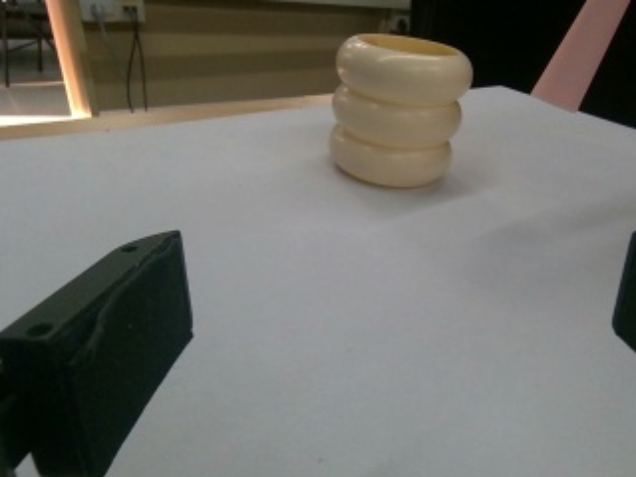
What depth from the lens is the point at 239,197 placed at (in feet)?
1.013

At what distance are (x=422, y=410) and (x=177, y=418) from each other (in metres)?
0.094

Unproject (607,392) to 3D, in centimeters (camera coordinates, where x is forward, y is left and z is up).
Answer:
(18.2, -13.0, -6.9)

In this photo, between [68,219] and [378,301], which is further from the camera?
[68,219]

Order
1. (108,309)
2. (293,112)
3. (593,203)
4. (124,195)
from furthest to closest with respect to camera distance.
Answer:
(293,112), (593,203), (124,195), (108,309)

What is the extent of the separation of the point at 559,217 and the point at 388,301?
184mm

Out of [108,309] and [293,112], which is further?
[293,112]

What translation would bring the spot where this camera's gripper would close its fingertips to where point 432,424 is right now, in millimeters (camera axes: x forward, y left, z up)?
(55, -25, -71)

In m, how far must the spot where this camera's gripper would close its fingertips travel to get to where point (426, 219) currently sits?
0.200

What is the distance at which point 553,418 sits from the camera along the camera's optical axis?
170mm

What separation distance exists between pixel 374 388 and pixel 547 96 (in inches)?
8.55

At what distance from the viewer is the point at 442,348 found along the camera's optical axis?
0.199 metres

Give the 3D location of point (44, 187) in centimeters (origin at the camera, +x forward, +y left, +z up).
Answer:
(29.9, 17.9, 3.3)

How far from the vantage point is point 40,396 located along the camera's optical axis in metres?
0.060

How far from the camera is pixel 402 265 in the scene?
253 millimetres

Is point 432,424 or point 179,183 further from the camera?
point 179,183

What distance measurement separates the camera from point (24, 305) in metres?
0.207

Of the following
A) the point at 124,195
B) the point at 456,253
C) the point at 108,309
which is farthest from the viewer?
the point at 124,195

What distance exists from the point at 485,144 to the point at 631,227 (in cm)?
17.5

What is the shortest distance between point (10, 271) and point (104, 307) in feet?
0.650

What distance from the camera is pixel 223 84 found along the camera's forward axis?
1.613 m

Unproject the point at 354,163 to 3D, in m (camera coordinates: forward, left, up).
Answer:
(0.333, -0.029, 0.058)

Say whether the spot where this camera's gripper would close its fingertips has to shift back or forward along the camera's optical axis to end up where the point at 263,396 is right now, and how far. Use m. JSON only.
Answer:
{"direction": "forward", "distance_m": 0.062}

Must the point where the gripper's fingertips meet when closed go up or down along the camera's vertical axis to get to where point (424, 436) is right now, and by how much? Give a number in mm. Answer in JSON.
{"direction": "down", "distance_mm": 73}

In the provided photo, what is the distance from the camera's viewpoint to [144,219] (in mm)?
277

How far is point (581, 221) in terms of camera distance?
31.7 cm

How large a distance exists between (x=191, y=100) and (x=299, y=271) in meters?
1.496
